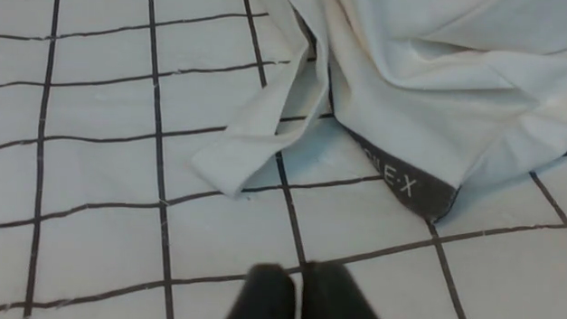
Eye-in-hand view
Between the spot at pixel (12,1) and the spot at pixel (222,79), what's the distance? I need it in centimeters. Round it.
12 cm
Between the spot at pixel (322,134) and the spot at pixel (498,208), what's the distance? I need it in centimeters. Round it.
8 cm
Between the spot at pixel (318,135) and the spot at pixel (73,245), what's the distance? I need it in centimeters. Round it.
10 cm
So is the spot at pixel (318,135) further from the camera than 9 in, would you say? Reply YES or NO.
YES
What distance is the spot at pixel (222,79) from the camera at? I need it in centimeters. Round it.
36 cm
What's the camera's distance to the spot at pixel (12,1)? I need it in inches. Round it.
16 in
